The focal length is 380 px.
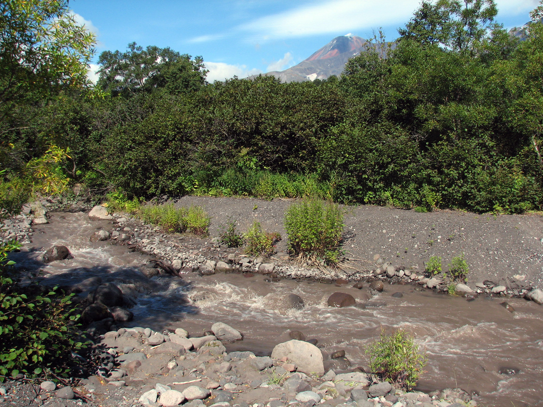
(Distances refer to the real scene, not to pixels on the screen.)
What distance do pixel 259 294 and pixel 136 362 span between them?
3445mm

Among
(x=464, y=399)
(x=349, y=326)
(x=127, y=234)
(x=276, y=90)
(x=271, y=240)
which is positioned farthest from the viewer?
(x=276, y=90)

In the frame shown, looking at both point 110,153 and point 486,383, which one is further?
point 110,153

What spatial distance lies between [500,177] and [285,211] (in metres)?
5.58

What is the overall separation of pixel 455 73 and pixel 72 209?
13.9 m

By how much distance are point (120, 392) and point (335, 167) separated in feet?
28.5

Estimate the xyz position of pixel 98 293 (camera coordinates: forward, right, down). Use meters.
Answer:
(7.27, -3.29, 1.72)

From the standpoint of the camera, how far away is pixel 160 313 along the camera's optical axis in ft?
24.3

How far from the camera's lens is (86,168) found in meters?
17.2

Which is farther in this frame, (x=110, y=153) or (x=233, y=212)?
(x=110, y=153)

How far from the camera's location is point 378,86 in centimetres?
1387

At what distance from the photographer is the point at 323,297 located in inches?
311

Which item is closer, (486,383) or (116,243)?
(486,383)

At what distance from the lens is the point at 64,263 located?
9.97 meters

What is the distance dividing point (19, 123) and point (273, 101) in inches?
368

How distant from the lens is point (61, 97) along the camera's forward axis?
525 centimetres

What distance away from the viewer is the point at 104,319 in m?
6.54

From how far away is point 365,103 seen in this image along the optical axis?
13656 millimetres

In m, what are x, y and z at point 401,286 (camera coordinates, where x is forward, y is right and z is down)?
(8.41, 2.85, 1.83)

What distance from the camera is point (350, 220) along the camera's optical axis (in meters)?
10.5

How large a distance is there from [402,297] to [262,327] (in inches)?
120

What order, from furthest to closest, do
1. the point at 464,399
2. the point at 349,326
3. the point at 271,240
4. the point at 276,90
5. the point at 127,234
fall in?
the point at 276,90, the point at 127,234, the point at 271,240, the point at 349,326, the point at 464,399

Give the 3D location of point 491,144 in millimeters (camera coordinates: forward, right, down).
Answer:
(9859, 5685, -1525)
